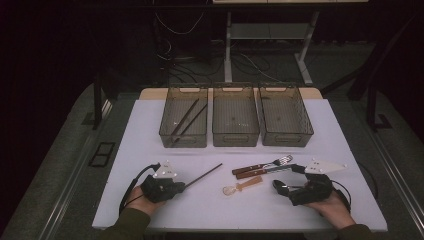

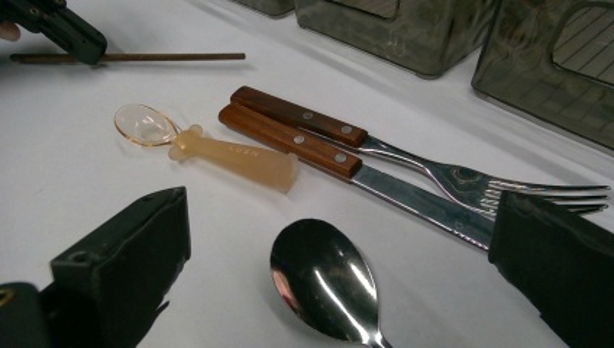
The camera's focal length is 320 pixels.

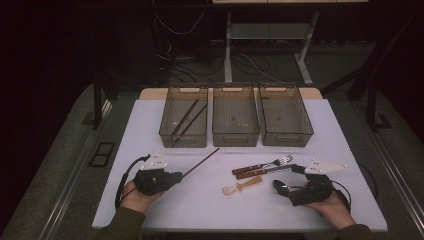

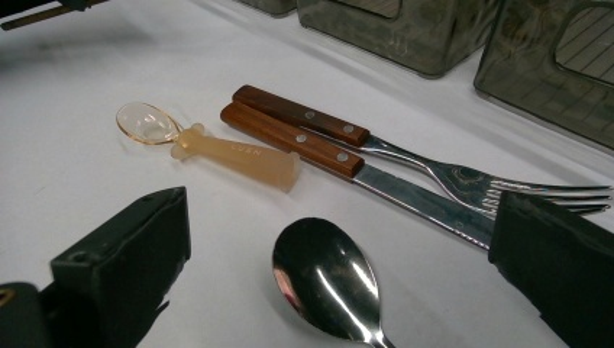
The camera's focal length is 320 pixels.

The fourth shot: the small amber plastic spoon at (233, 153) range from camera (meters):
0.172
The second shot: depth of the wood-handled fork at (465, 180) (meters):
0.151
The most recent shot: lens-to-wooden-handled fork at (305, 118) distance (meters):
0.185
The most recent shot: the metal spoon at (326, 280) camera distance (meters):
0.118
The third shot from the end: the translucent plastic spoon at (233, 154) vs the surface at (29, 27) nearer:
translucent plastic spoon at (233, 154)
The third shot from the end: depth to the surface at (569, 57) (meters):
0.146
